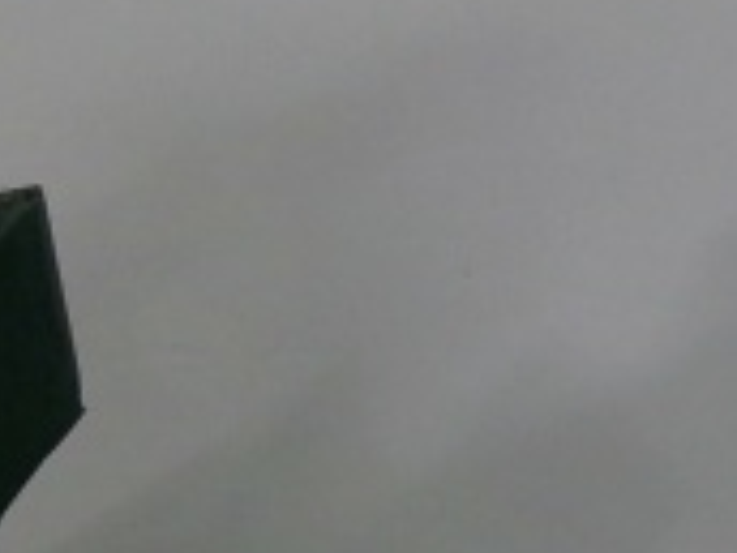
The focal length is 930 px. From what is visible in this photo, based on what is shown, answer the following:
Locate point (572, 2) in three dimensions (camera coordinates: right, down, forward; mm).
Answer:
(36, -49, 161)

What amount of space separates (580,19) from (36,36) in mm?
93

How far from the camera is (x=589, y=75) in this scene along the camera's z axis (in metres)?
0.15

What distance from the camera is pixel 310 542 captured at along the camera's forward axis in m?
0.12

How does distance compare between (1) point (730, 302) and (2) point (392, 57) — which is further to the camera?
(2) point (392, 57)

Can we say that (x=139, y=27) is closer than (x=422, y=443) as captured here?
No

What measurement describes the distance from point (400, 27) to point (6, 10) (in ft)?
0.22

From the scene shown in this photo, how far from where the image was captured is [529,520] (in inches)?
4.70

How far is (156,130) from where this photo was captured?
0.15 m

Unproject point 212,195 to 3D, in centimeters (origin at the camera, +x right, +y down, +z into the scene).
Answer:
(-2.3, -1.2, 14.4)

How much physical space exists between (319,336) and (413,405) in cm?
1.7

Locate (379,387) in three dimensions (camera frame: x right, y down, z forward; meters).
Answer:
(0.002, 0.015, 0.128)

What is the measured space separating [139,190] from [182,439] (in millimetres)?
40

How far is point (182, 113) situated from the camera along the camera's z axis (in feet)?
0.50

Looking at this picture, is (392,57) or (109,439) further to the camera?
(392,57)

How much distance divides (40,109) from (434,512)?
8.9cm

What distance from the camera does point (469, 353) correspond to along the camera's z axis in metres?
0.13

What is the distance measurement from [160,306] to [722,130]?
92 millimetres

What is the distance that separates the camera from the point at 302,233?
0.14m

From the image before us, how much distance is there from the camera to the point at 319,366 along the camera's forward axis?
0.13 m

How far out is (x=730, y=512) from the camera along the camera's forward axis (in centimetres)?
11.8
